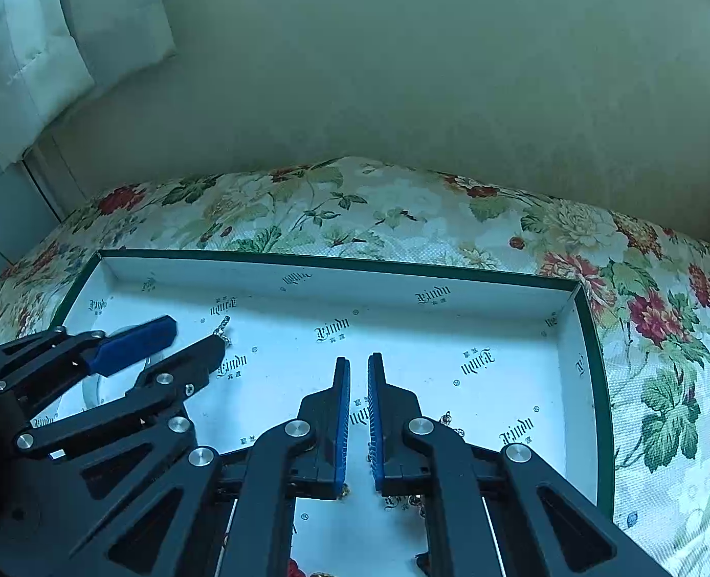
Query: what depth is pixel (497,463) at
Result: approx. 6.4cm
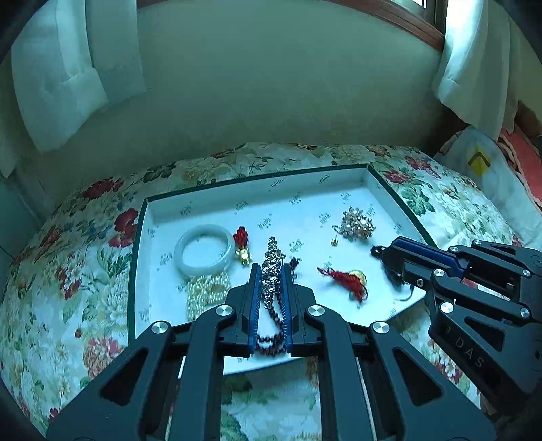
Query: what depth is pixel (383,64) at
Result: approx. 36.9cm
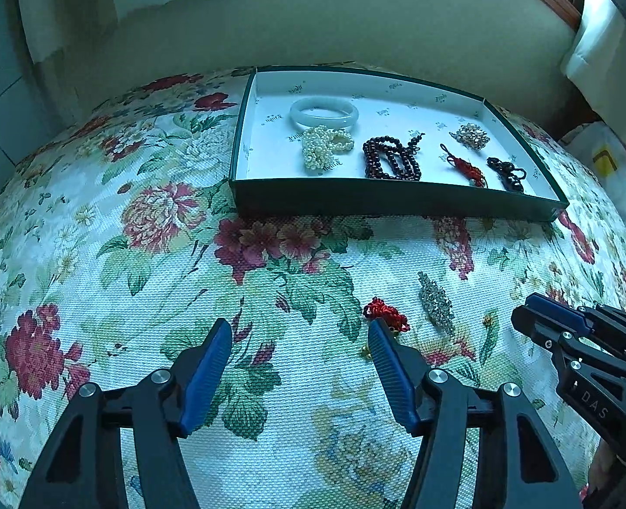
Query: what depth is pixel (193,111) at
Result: approx. 25.6cm
